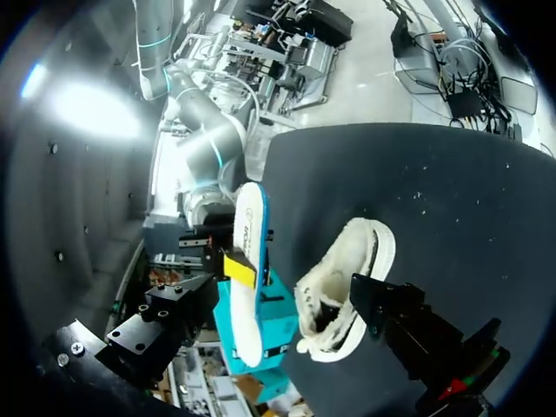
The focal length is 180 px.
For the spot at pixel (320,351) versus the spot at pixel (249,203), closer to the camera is the spot at pixel (249,203).
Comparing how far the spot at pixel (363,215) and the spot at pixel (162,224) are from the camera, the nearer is the spot at pixel (363,215).
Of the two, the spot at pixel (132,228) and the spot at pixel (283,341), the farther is the spot at pixel (132,228).
